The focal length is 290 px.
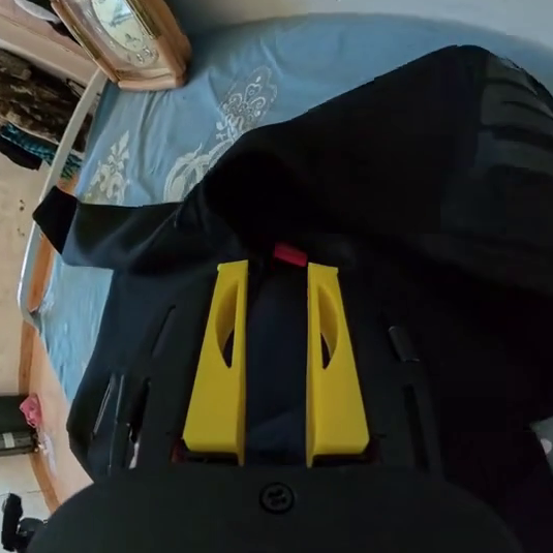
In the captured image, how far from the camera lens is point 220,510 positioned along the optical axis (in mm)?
42

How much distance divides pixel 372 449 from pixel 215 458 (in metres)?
0.037

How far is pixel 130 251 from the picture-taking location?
13.18 inches

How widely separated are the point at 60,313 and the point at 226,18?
27.39 inches

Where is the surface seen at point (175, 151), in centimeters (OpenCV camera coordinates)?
(-15.1, -18.4, 39.3)

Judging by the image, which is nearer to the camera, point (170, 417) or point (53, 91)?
point (170, 417)

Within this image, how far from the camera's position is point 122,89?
53.1 cm

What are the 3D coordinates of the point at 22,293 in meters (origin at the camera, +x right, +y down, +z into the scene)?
(-0.666, 0.044, 0.590)

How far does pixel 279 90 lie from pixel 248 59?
0.097 m

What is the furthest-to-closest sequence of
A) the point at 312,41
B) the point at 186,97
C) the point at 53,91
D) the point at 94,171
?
1. the point at 53,91
2. the point at 94,171
3. the point at 186,97
4. the point at 312,41

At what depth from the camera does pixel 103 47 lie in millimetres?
427

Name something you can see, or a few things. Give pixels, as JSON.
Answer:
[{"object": "small red label", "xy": [289, 253]}, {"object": "clock", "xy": [120, 13]}, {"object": "hood", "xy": [451, 204]}]

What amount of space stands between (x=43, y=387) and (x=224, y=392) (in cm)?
269.0

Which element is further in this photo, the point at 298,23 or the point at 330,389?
the point at 298,23

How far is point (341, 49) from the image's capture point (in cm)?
26.0

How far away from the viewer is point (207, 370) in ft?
0.245

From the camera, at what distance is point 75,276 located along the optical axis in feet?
1.782

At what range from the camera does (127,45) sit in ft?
1.316
